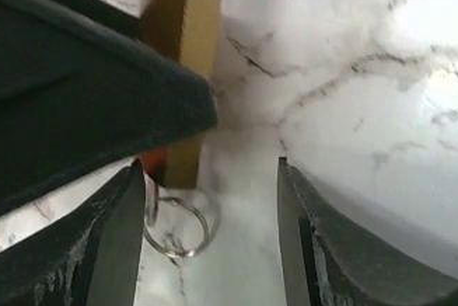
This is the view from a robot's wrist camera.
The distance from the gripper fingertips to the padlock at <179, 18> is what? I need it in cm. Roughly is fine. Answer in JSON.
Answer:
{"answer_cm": 4}
